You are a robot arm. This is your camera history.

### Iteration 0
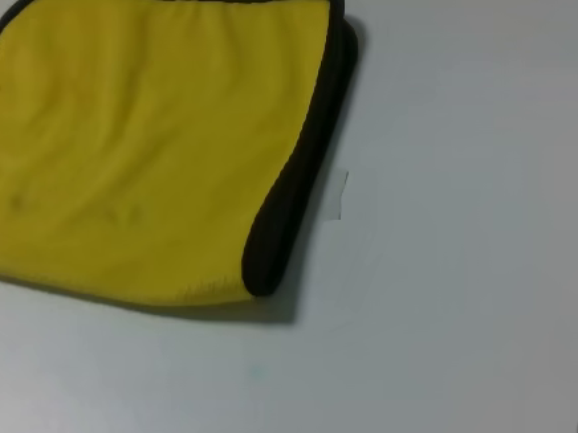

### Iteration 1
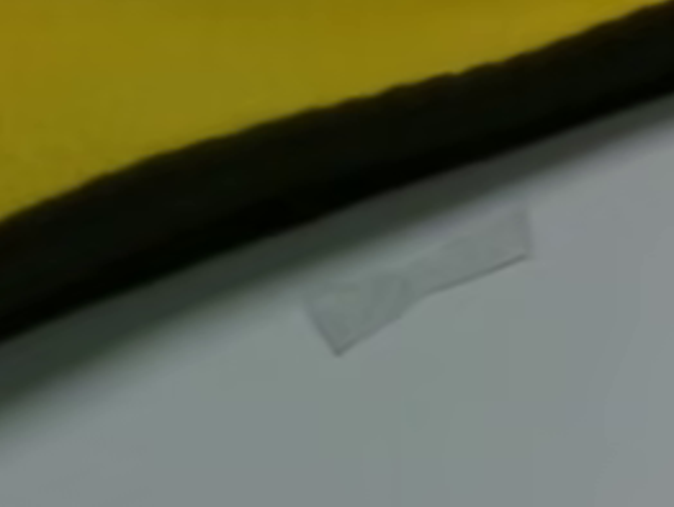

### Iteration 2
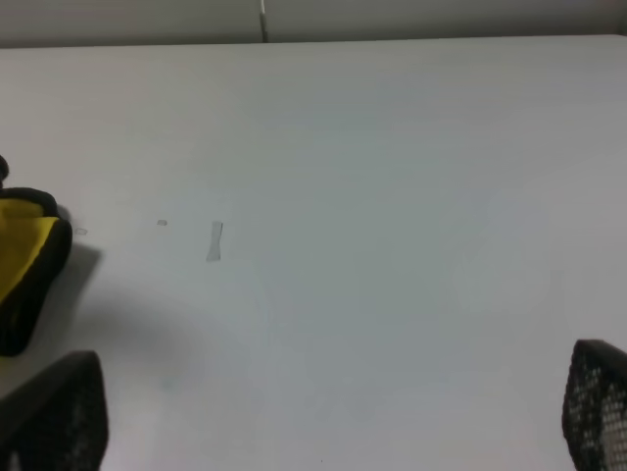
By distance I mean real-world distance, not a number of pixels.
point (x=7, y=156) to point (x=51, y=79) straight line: 4.7 inches
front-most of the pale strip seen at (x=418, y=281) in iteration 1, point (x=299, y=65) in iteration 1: Point (x=299, y=65) in iteration 1
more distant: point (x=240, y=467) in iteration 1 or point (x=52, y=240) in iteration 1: Point (x=240, y=467) in iteration 1
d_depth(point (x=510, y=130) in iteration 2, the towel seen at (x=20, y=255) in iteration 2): 5.9 inches
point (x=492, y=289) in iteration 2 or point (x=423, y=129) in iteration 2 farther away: Point (x=423, y=129) in iteration 2
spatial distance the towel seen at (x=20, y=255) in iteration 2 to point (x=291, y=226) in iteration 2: 7.6 inches
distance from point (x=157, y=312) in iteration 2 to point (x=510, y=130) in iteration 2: 13.8 inches
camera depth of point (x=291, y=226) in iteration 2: 18.8 inches
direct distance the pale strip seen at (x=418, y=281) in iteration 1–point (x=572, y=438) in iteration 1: 1.4 inches
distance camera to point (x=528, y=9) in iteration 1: 8.5 inches
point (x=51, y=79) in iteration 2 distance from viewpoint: 24.6 inches
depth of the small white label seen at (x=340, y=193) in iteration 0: 18.7 inches
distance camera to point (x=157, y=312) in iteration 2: 16.8 inches
